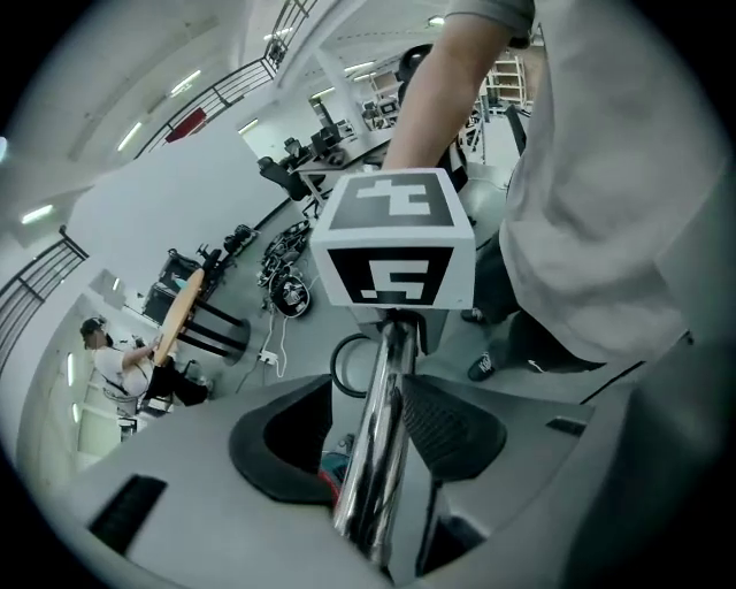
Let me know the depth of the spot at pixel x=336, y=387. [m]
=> Roughly 1.035 m
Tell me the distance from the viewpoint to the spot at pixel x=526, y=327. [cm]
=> Roughly 76.9 cm
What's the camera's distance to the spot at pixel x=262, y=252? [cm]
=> Roughly 260.2 cm
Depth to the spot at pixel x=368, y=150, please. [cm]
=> Roughly 95.5 cm
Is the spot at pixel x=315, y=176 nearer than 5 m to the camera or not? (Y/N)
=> Y
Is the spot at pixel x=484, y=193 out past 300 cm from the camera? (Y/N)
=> N
